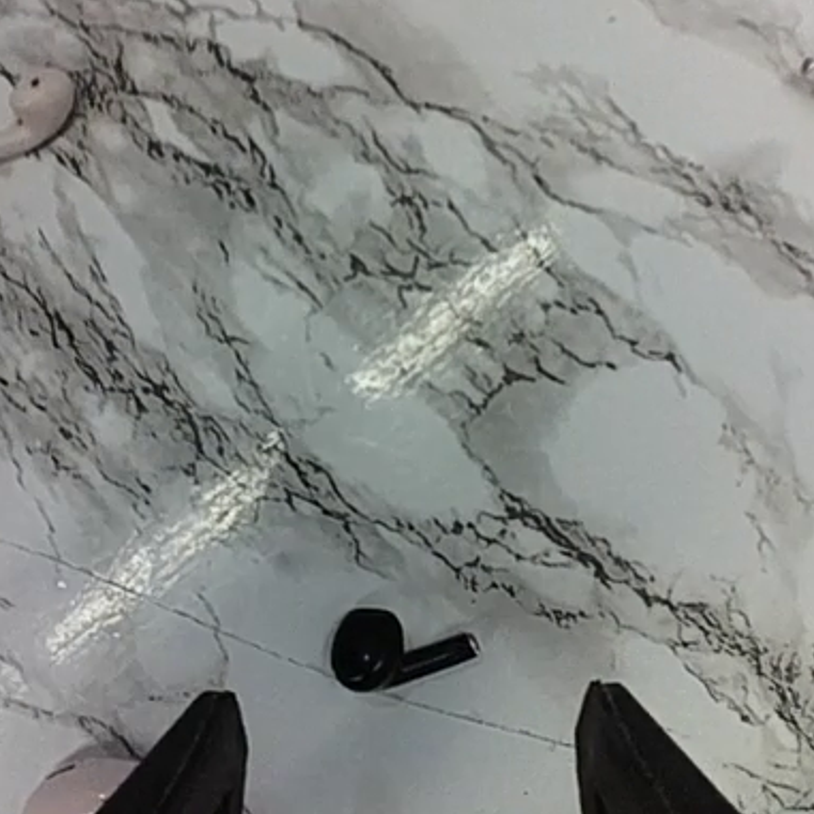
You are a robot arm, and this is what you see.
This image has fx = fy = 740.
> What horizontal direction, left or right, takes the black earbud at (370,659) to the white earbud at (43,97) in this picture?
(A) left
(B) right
(A) left
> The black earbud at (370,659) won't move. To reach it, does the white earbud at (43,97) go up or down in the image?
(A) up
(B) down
(B) down
